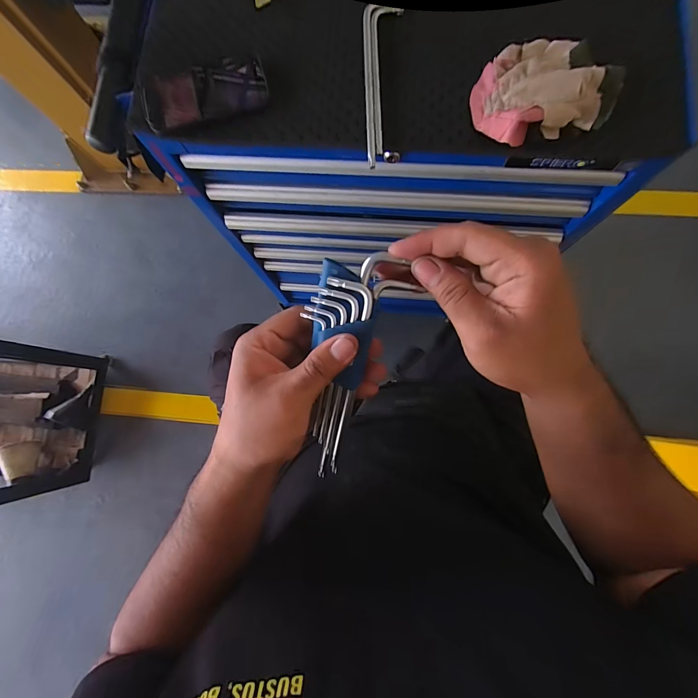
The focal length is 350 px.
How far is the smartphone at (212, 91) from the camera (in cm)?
43.9
